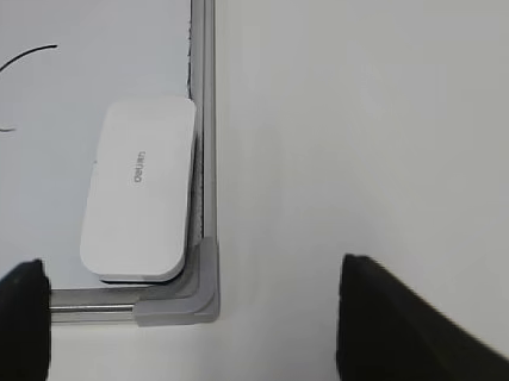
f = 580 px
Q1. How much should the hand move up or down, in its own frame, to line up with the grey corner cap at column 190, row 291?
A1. 12.7 cm down

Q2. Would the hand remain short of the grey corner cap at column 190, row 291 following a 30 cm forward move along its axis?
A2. no

